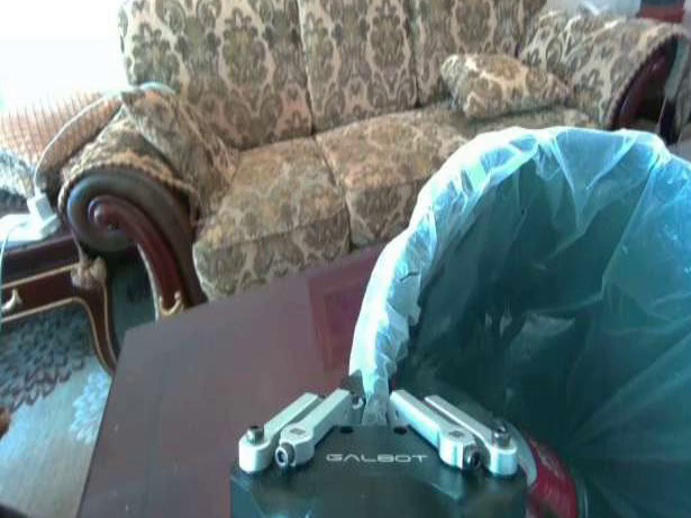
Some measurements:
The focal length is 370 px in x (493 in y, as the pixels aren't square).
Relative to the camera, is pixel (192, 452) farther off than pixel (5, 267)? Answer yes or no.
No
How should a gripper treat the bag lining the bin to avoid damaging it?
Grip it gently to avoid tearing it.
Tell me how far into the scene pixel (433, 134) sits, measured from the camera. Use feet. A rough figure will do. Reply in plain English.
About 5ft.
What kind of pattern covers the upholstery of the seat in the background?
It has an ornate, damask-like floral pattern.
What distance is the sofa at (319, 137) from the camera at (feet)? A rough figure will do. Reply in plain English.
5ft from the camera.
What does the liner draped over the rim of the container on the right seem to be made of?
It seems to be made of thin, translucent plastic.
What's the distance to pixel (61, 89) from the camera position (feet)? A rough figure will do. Reply in plain English.
5ft from the camera.
